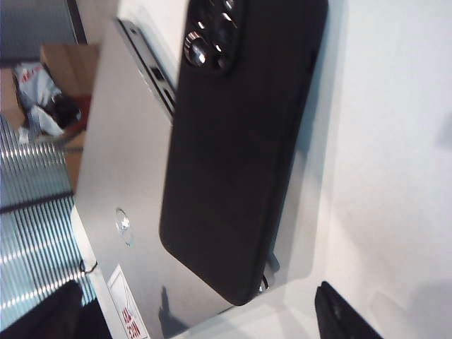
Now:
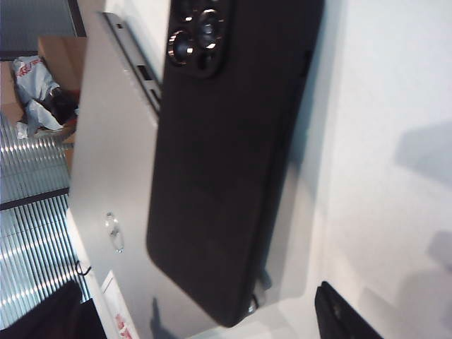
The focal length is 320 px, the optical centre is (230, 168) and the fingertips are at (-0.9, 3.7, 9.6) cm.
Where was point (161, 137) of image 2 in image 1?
[176, 132]
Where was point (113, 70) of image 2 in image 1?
[128, 73]
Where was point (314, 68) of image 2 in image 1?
[319, 67]
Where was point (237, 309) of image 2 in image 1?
[249, 286]
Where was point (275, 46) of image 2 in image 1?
[284, 46]
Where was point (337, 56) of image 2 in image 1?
[340, 55]
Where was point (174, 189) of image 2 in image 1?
[188, 179]
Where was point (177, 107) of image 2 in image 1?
[192, 104]
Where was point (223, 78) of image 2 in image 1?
[236, 76]
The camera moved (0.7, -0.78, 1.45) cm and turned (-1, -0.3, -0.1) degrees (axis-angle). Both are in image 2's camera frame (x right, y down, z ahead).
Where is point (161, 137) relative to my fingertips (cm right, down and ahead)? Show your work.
Same point in image 1: (176, 132)
Lens distortion: small
Corrected for the turn = (176, 132) rotated by (1, 0.3, 0.1) degrees = (178, 126)
Parallax in x = 178 - 161 = 17 px
Pixels from centre = 178 - 230 = -52 px
Depth = (focal length · move right - pixels from centre · move ahead) / parallax = (320 · 0.7 - (-52) · 1.45) / 17 = (224 - (-75.4)) / 17 = 299.4 / 17 = 17.6 cm
Right of the camera = (x - centre x) · depth / focal length = (161 - 230) · 17.6 / 320 = -3.8 cm
Down from the camera = (y - centre y) · depth / focal length = (137 - 168) · 17.6 / 320 = -1.7 cm
From the fingertips = (right, down, depth) - fingertips = (-3.8, -1.7, 17.6) - (-0.9, 3.7, 9.6) = (-2.9, -5.4, 8.0) cm
If I closed now, would that point be between the fingertips? no
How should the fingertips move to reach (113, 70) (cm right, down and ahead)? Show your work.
Same point in image 1: (128, 73)
Lens distortion: small
Corrected for the turn = (128, 73) rotated by (1, 0.3, 0.1) degrees = (129, 67)
Parallax in x = 129 - 113 = 16 px
Pixels from centre = 129 - 230 = -101 px
Depth = (focal length · move right - pixels from centre · move ahead) / parallax = (320 · 0.7 - (-101) · 1.45) / 16 = (224 - (-146.45)) / 16 = 370.45 / 16 = 23.2 cm
Right of the camera = (x - centre x) · depth / focal length = (113 - 230) · 23.2 / 320 = -8.5 cm
Down from the camera = (y - centre y) · depth / focal length = (70 - 168) · 23.2 / 320 = -7.1 cm
From the fingertips = (right, down, depth) - fingertips = (-8.5, -7.1, 23.2) - (-0.9, 3.7, 9.6) = (-7.6, -10.8, 13.6) cm
If I closed now, would that point be between the fingertips? no
